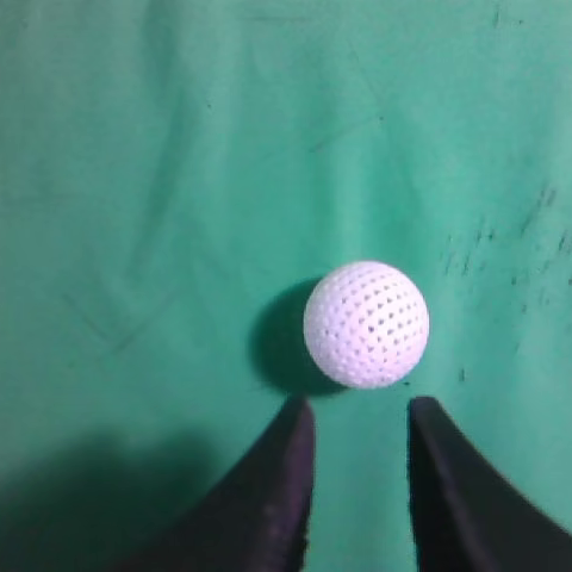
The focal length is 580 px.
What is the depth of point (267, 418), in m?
0.21
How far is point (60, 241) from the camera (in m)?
0.22
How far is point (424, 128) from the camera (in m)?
0.21
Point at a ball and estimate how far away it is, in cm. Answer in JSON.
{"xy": [367, 325], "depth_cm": 17.2}
